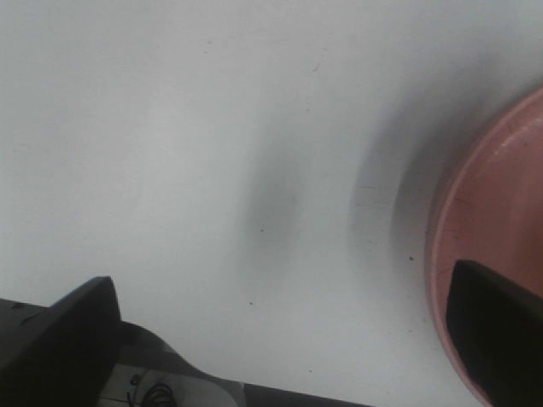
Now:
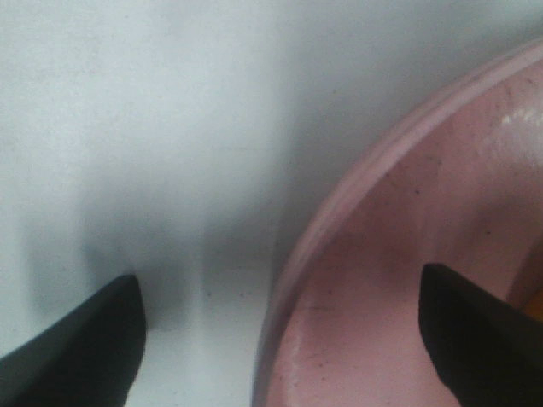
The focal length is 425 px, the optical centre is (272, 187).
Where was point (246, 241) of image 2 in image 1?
[428, 167]
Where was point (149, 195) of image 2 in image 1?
[385, 134]
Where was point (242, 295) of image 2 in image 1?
[420, 198]
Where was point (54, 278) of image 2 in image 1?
[330, 169]
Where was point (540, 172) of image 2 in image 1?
out of view
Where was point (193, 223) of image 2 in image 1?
[403, 152]
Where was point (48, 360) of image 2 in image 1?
on the gripper
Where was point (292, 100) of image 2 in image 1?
[465, 95]
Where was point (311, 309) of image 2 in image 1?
[464, 203]
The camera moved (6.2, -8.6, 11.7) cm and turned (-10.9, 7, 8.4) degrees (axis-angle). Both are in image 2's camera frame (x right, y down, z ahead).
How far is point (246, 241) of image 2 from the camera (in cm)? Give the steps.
Same point in image 1: (428, 167)
Lens distortion: small
Corrected for the turn = (428, 167) rotated by (10.9, -7, -8.4) degrees = (365, 68)
Shift in y = 68 - 241 = -173 px
Pixels from centre = 68 - 187 = -119 px
Depth = (focal length * move down - pixels from centre * move ahead) / shift = (425 * (-8.6) - (-119) * 11.7) / (-173) = (-3655 - (-1392.3)) / (-173) = -2262.7 / (-173) = 13.1 cm
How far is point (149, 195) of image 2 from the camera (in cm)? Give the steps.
Same point in image 1: (385, 134)
Lens distortion: small
Corrected for the turn = (385, 134) rotated by (10.9, -7, -8.4) degrees = (320, 39)
Shift in x = 320 - 149 = 171 px
Pixels from centre = 320 - 272 = 48 px
Depth = (focal length * move right - pixels from centre * move ahead) / shift = (425 * 6.2 - 48 * 11.7) / 171 = (2635 - 561.6) / 171 = 2073.4 / 171 = 12.1 cm
